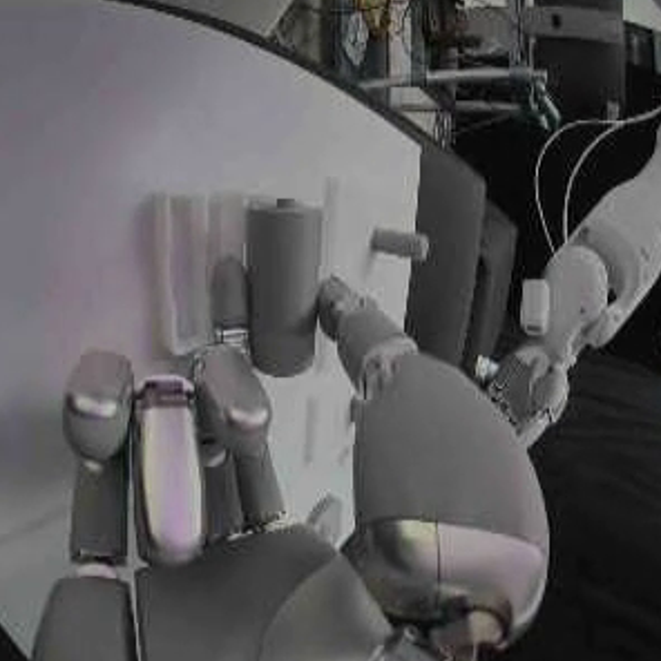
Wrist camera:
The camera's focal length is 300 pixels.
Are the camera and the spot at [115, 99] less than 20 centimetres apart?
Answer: yes
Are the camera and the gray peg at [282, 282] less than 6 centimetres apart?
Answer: no
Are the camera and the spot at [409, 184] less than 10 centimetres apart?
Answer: no
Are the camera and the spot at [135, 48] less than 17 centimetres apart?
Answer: yes
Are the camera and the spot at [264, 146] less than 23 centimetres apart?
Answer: yes
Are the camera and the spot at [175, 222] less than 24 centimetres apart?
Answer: yes
